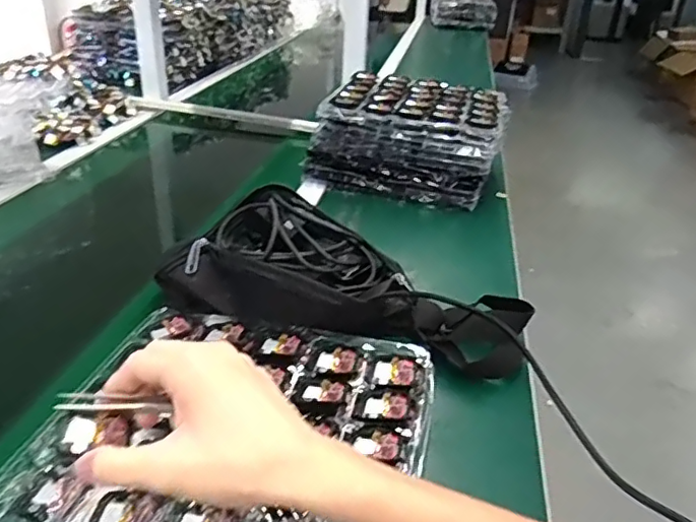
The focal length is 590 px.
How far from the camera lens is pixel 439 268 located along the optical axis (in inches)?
39.08

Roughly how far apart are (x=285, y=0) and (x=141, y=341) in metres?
1.909

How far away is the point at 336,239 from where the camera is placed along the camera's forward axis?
24.87 inches

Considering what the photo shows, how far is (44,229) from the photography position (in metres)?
0.991

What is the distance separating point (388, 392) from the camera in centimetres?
50.9

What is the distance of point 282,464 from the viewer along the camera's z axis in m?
0.325

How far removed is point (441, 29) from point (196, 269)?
2468mm

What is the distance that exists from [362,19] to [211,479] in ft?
3.327

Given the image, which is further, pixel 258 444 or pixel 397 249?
pixel 397 249

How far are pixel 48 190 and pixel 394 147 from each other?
646mm

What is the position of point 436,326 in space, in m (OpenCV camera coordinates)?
(0.092, 0.068, 0.613)

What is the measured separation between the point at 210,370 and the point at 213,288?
0.938 ft

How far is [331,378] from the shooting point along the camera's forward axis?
520 millimetres

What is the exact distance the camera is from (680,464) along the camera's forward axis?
1.457 meters

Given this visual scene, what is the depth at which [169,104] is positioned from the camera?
128.4 cm

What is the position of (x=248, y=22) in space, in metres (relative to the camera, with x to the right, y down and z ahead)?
(-0.319, -0.764, 1.894)

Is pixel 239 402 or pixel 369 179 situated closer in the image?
pixel 239 402

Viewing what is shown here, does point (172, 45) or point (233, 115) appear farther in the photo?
point (172, 45)

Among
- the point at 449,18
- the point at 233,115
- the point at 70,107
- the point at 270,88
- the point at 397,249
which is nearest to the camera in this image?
the point at 397,249

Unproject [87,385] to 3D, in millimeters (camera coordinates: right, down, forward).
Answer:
(-221, 106, 501)

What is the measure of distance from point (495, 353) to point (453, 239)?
40.8 centimetres

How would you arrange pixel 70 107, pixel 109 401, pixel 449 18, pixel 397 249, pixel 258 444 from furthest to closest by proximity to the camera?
1. pixel 449 18
2. pixel 70 107
3. pixel 397 249
4. pixel 109 401
5. pixel 258 444

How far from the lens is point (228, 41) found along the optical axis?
1.759m
